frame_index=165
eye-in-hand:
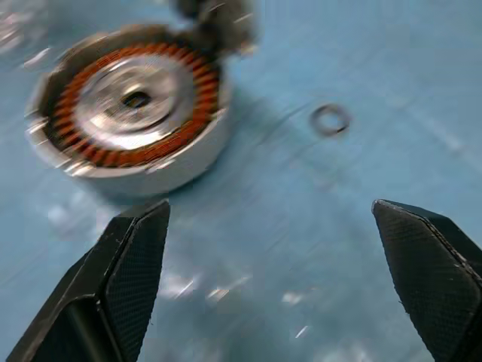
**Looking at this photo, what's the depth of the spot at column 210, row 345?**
12.4 centimetres

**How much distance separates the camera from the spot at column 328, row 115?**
16.8 centimetres

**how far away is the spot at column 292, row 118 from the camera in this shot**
16.7 centimetres

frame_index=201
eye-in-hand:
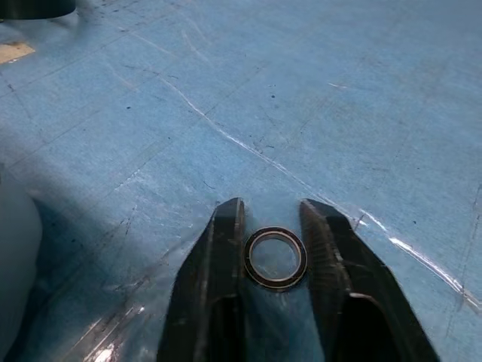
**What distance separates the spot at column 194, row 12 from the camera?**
18.6 centimetres

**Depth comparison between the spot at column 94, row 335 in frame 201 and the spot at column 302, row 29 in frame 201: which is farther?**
The spot at column 302, row 29 in frame 201

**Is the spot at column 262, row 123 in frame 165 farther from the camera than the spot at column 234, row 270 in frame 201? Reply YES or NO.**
YES

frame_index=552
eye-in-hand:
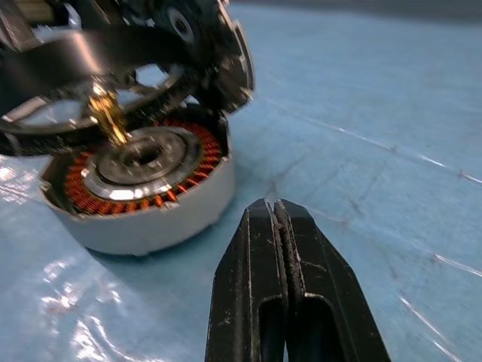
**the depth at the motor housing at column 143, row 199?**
13.0 centimetres

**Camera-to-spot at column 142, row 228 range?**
12.2 centimetres

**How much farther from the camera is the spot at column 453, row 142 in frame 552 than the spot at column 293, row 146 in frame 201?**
5.5 centimetres

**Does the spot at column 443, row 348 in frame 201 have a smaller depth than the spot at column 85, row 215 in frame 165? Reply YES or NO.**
YES

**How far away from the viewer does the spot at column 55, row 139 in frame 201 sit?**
12.0 centimetres

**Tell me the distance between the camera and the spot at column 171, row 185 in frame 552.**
13.4 centimetres

